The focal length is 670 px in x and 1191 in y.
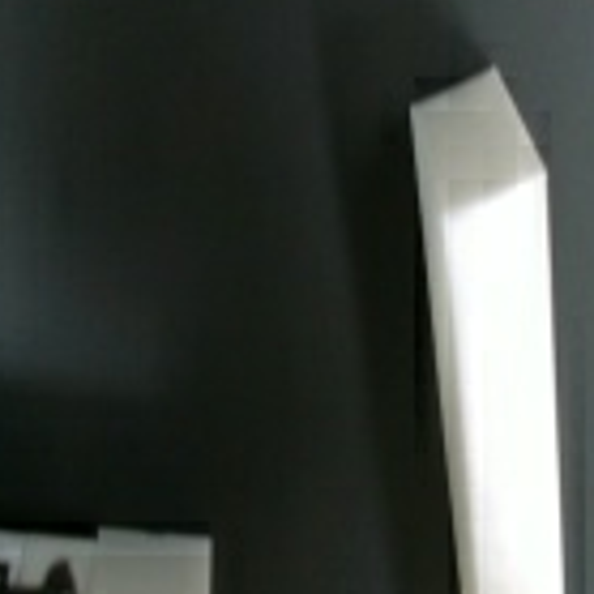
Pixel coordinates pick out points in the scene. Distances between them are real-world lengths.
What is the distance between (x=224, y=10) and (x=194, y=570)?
88 mm

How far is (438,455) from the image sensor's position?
191 millimetres

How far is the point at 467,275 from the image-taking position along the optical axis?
0.138m

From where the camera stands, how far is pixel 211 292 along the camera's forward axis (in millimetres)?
170

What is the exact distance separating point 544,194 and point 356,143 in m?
0.045

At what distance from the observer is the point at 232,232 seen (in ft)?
0.542

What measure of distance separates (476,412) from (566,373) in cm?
5.0

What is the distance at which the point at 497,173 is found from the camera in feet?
0.445

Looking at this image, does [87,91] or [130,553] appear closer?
[87,91]

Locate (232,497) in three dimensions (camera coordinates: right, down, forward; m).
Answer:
(-0.018, 0.032, 0.190)

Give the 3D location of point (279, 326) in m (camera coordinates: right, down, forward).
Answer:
(-0.004, 0.004, 0.174)

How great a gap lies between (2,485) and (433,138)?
0.123m

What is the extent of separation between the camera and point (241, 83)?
0.154 metres

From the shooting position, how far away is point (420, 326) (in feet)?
0.581

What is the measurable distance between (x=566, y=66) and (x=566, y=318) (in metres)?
0.041

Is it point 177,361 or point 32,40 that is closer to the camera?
point 32,40

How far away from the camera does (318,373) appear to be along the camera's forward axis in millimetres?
179

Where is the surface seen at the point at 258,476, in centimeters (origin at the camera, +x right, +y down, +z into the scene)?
(-1.1, 2.8, 18.8)

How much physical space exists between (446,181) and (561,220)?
4.9cm

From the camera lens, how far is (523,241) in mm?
137
